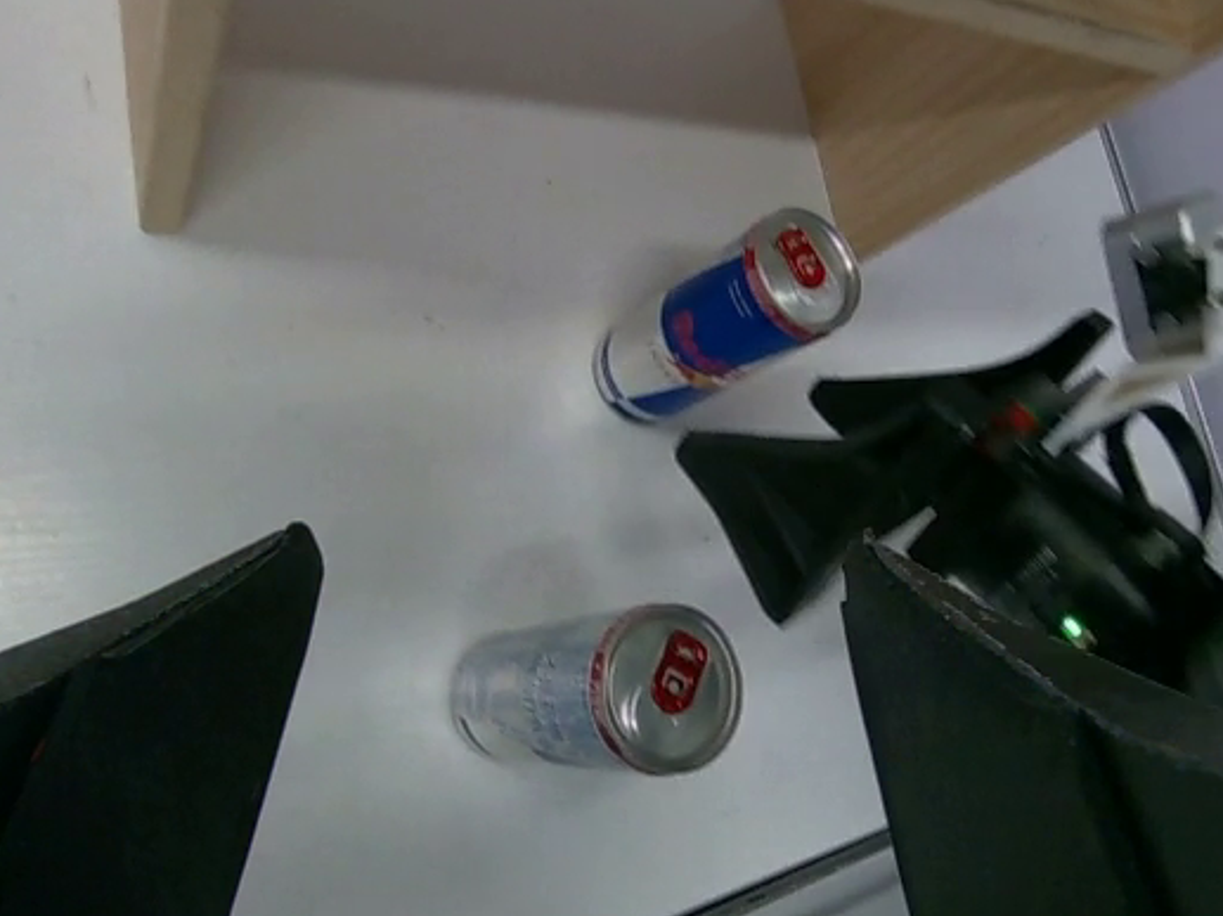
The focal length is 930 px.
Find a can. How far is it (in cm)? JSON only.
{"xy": [635, 687], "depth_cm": 27.8}
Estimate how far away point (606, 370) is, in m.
0.442
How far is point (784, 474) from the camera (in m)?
0.309
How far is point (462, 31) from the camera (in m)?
0.463
